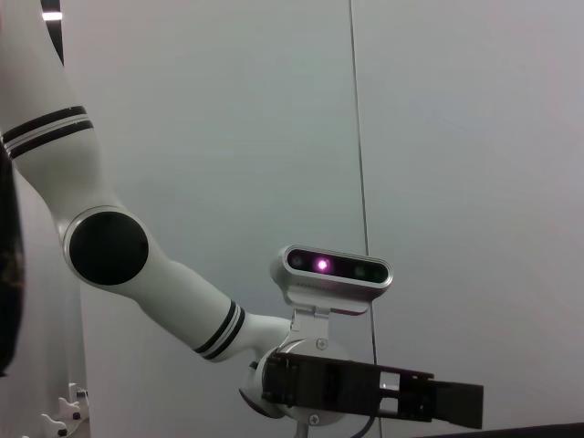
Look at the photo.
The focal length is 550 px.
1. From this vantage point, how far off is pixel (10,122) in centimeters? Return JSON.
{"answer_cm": 44}
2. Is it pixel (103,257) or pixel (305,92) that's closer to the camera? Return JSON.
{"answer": "pixel (103,257)"}
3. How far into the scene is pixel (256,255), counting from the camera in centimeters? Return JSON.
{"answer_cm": 80}
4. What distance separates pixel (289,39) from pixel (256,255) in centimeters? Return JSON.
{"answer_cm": 32}
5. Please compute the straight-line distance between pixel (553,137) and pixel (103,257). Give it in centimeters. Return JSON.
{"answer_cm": 64}
